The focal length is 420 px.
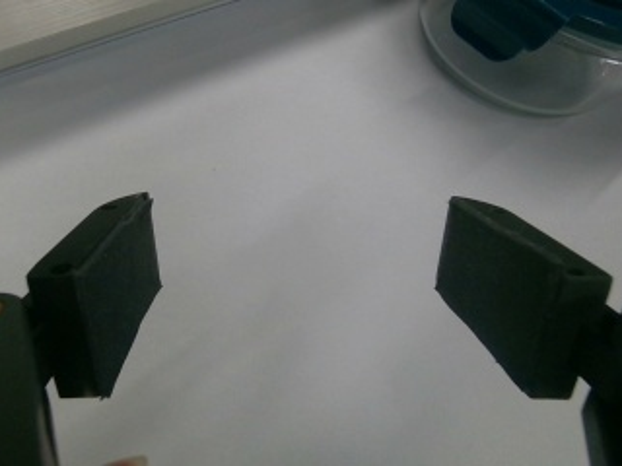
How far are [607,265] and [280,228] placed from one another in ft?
0.522

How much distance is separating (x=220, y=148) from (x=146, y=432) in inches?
4.79

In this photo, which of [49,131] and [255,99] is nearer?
[49,131]

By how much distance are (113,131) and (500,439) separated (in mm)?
204

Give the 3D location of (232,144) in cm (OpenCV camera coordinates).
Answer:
(-3.7, -4.2, 19.6)

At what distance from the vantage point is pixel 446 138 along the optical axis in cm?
23.0

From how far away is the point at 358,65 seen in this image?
0.790 feet

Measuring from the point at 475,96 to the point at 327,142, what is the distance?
10.1 cm

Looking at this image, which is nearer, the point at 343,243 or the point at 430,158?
the point at 343,243

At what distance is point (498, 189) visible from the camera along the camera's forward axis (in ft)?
0.729

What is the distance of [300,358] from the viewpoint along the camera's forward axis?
16.0cm

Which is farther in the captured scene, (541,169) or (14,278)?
(541,169)

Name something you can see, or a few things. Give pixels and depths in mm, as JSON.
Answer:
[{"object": "container", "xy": [539, 66], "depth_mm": 274}]

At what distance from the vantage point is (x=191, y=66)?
0.694 feet

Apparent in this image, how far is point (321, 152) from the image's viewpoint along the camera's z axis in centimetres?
20.6

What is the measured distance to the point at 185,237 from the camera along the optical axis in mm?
170

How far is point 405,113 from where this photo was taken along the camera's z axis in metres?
0.232

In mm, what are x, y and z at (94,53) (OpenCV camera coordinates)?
(-109, -90, 201)
